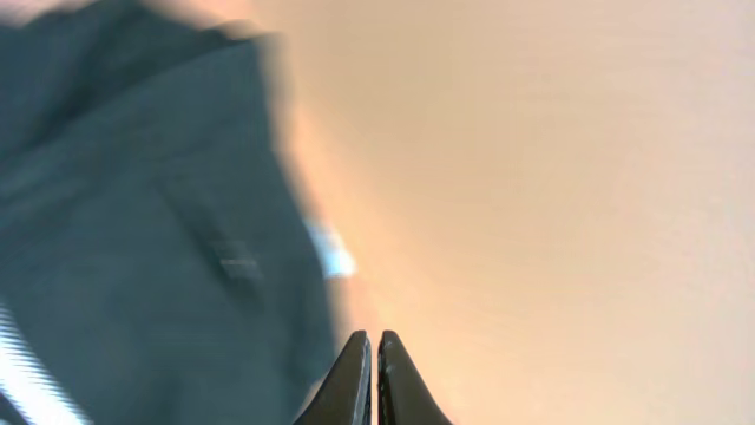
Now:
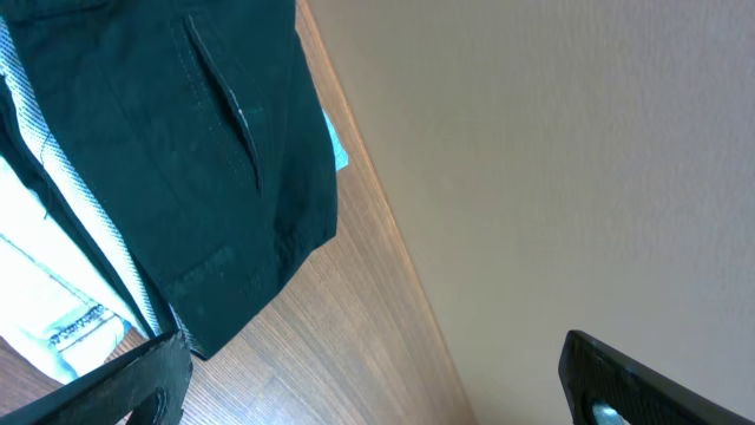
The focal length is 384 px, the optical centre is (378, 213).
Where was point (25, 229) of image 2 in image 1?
out of view
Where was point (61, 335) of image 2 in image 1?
out of view
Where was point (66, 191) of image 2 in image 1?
[27, 403]
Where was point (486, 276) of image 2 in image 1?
[488, 353]
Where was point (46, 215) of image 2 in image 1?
out of view
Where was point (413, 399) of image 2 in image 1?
out of view
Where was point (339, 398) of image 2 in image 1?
out of view
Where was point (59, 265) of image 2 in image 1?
out of view
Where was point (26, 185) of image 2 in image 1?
out of view
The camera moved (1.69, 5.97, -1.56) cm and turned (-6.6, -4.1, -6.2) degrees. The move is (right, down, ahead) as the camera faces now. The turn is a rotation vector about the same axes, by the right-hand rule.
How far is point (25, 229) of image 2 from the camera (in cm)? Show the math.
In image 1: out of view, so can't triangulate
Depth by eye ≈ 20.2 cm
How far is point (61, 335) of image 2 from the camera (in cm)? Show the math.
In image 1: out of view, so can't triangulate
Depth by eye ≈ 21.3 cm
